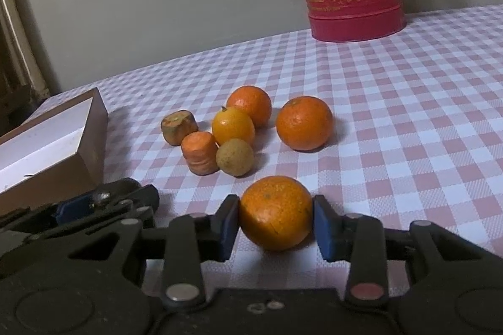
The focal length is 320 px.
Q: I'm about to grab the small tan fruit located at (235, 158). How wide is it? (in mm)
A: about 27 mm
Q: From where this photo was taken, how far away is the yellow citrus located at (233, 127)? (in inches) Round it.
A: about 9 in
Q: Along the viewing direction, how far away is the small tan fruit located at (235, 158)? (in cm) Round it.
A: about 21 cm
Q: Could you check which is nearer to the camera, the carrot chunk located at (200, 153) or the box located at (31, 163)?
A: the carrot chunk
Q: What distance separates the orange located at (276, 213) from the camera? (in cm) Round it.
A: about 13 cm
